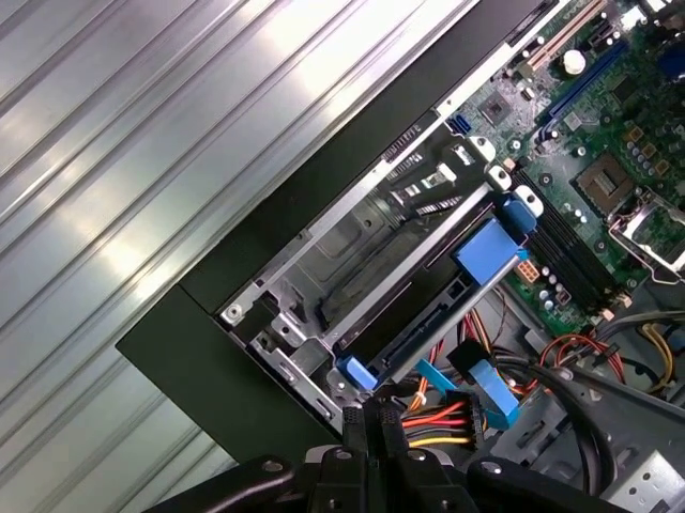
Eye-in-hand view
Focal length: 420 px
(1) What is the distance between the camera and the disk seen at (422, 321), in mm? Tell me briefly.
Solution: The camera sees the disk seen at (422, 321) at a depth of 203 mm.
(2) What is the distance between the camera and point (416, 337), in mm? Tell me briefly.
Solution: The camera sees point (416, 337) at a depth of 207 mm.
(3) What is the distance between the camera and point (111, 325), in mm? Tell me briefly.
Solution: The camera sees point (111, 325) at a depth of 335 mm.
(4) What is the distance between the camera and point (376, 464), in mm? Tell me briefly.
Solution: The camera sees point (376, 464) at a depth of 123 mm.
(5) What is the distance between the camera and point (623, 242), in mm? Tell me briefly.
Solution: The camera sees point (623, 242) at a depth of 361 mm.
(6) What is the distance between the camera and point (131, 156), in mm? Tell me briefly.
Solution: The camera sees point (131, 156) at a depth of 332 mm.
